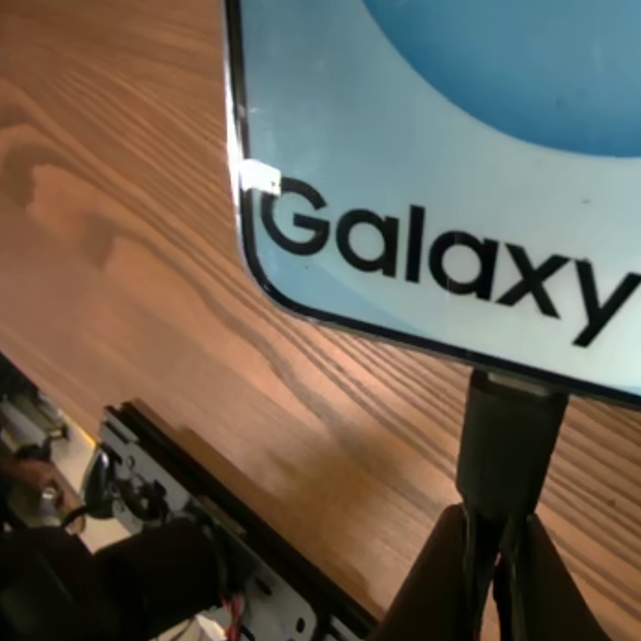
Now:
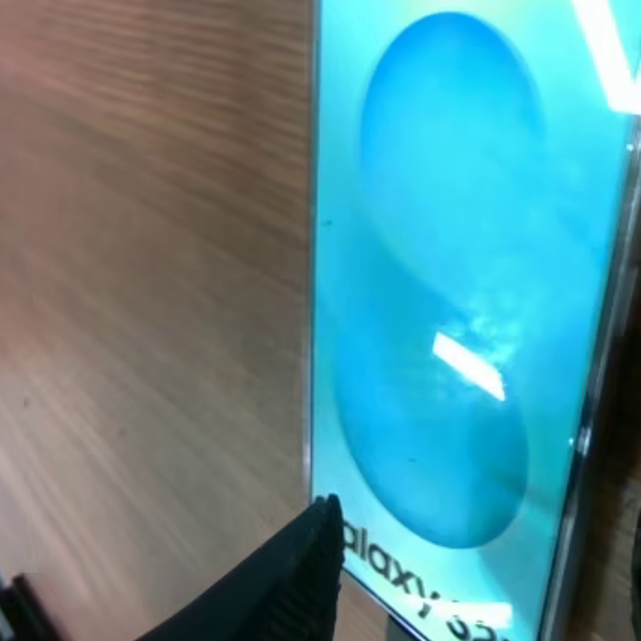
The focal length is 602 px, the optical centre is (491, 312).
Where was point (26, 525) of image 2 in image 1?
[174, 341]
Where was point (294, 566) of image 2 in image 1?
on the gripper
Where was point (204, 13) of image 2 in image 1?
out of view
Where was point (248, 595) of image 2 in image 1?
on the gripper
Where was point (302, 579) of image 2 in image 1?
on the gripper
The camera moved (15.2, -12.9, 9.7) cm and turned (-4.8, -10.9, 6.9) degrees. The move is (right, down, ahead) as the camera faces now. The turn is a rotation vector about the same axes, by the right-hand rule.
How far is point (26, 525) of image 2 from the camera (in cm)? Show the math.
In image 1: (174, 341)
Lens distortion: small
With the camera's turn undone = (174, 341) rotated by (4.8, 10.9, -6.9) degrees = (311, 319)
Shift in x = 311 - 26 = 285 px
Pixels from centre = 311 - 491 = -180 px
Depth = (focal length · move right - pixels from centre · move ahead) / shift = (602 · 15.2 - (-180) · 9.7) / 285 = (9150.4 - (-1746)) / 285 = 10896.4 / 285 = 38.2 cm
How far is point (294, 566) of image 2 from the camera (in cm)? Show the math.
In image 1: it moves with the camera, so can't triangulate
Depth ≈ 7.2 cm
